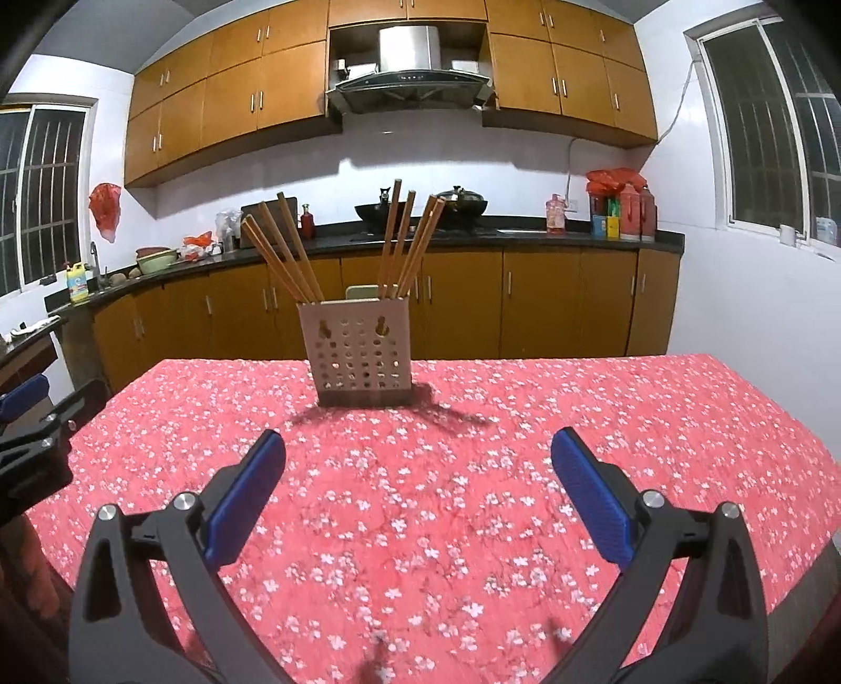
Q: What camera-frame translation would place the perforated beige utensil holder at [357, 340] exactly where the red cloth at [427, 528] is (left/right, up/down, forward/back)? Answer in metres. Use signs: + is right and down and forward. Format: JSON
A: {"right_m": 0.080, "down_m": 0.156, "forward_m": -0.146}
Q: Is the perforated beige utensil holder at [357, 340] more than 0.29 metres in width? Format: JSON
A: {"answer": false}
